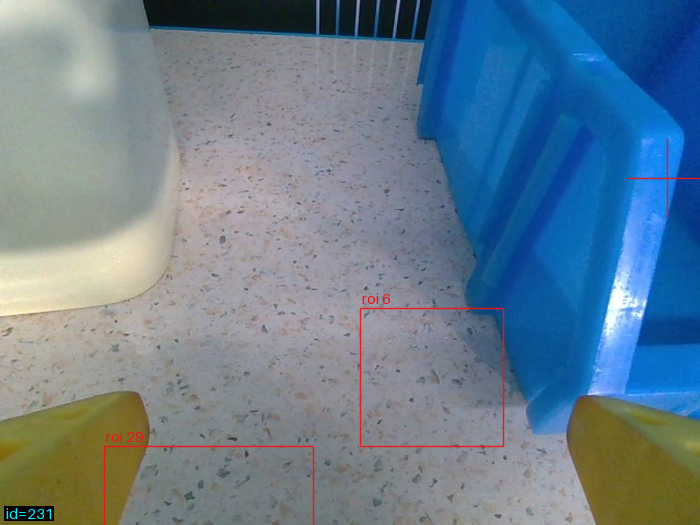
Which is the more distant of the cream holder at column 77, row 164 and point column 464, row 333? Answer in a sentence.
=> Checking the cream holder at column 77, row 164 against point column 464, row 333, the farther from the camera turns out to be point column 464, row 333.
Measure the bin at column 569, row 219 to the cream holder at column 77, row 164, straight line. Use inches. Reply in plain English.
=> Straight-line distance, the bin at column 569, row 219 to the cream holder at column 77, row 164: 6.1 inches.
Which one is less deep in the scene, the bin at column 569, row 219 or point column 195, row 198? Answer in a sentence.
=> Comparing the bin at column 569, row 219 with point column 195, row 198, the nearer to the camera is the bin at column 569, row 219.
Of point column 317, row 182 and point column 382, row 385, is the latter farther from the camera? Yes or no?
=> no
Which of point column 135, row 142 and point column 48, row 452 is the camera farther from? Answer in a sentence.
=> Measured from the camera, the farther of point column 135, row 142 and point column 48, row 452 is point column 135, row 142.
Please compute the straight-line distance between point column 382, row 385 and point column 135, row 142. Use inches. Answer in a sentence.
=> A string stretched from point column 382, row 385 to point column 135, row 142 would measure 5.2 inches.
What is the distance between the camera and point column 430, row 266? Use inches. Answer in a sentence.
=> Seen from the camera, point column 430, row 266 lies at a depth of 8.3 inches.
